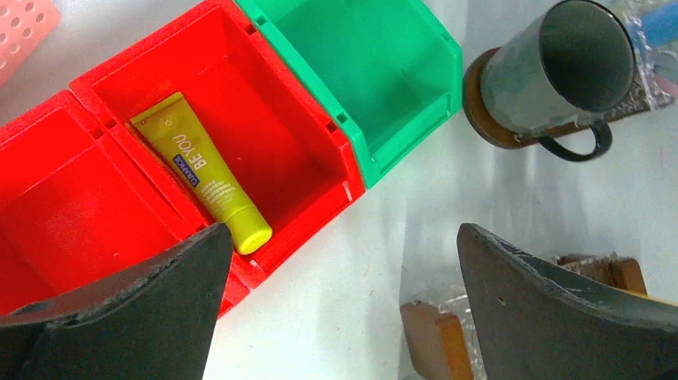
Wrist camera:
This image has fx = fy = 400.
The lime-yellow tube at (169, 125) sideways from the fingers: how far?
left 14 centimeters
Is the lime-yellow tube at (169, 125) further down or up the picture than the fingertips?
up
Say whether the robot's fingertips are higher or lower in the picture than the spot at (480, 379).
higher
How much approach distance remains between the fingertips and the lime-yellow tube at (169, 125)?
roughly 16 centimeters
